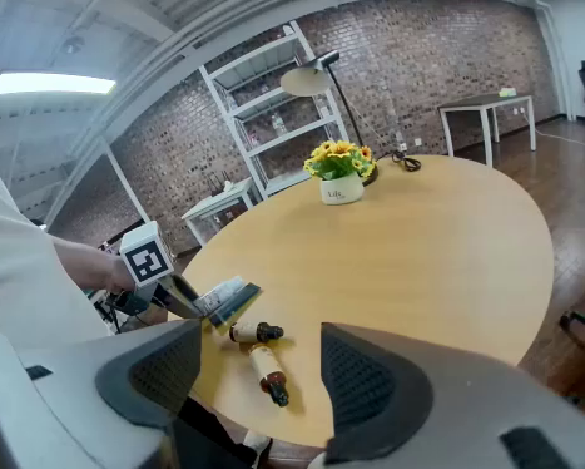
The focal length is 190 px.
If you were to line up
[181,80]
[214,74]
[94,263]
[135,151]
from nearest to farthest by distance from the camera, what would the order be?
[94,263], [214,74], [181,80], [135,151]

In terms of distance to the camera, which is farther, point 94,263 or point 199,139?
point 199,139

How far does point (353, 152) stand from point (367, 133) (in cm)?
219.5

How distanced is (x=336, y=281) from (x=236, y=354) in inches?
7.66

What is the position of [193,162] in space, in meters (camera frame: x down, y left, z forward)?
(-1.042, 1.396, 2.355)

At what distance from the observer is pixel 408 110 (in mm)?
2044

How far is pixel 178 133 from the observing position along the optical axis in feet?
7.046

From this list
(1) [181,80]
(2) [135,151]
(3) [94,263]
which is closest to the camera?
(3) [94,263]

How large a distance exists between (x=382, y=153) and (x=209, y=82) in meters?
2.200

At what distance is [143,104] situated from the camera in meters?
1.859

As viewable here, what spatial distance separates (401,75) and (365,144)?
1.060 m

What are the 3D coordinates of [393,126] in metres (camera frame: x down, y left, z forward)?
(-1.373, -1.353, 2.143)

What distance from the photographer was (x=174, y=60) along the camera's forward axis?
63.95 inches

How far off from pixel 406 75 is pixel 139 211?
442.7 cm

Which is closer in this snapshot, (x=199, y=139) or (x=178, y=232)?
(x=199, y=139)

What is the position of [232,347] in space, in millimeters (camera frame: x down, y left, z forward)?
(178, 88, 258)

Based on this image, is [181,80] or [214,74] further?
[181,80]

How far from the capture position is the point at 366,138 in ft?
7.330

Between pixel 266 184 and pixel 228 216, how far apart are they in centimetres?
84.1

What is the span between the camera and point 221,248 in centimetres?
63.3

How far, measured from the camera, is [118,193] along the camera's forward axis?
2.466 metres

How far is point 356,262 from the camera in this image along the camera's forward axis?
1.089ft

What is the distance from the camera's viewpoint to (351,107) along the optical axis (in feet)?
6.762
